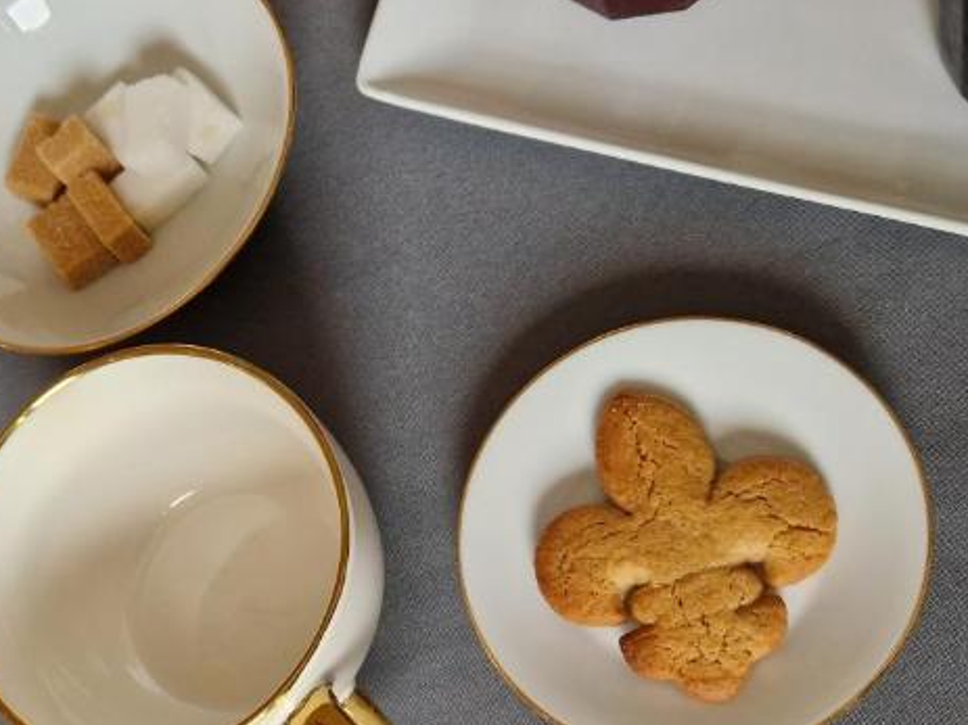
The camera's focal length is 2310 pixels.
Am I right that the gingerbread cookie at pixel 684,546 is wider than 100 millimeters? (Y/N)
N.
